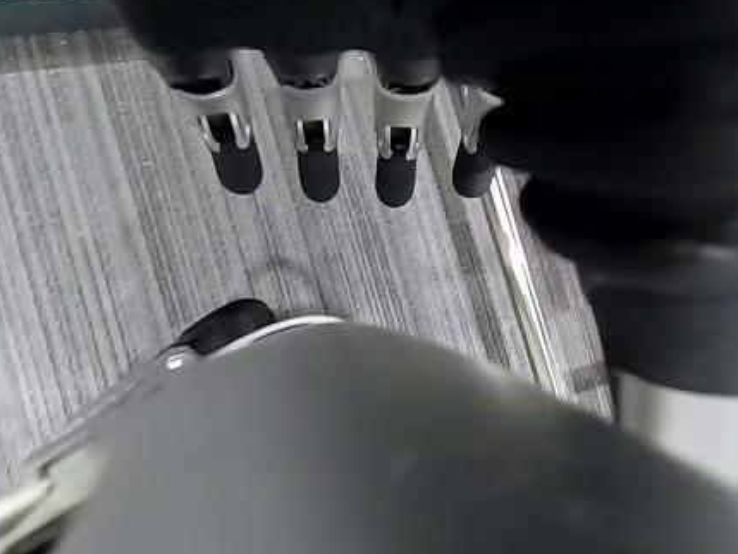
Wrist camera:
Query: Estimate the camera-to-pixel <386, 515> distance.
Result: I'd estimate 7.9 centimeters.
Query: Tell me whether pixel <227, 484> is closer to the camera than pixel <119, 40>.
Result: Yes.
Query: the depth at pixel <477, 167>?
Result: Maybe 16.8 centimeters.
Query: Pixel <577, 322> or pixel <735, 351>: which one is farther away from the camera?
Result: Pixel <577, 322> is more distant.
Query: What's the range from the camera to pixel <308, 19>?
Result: Its depth is about 7.2 centimeters.
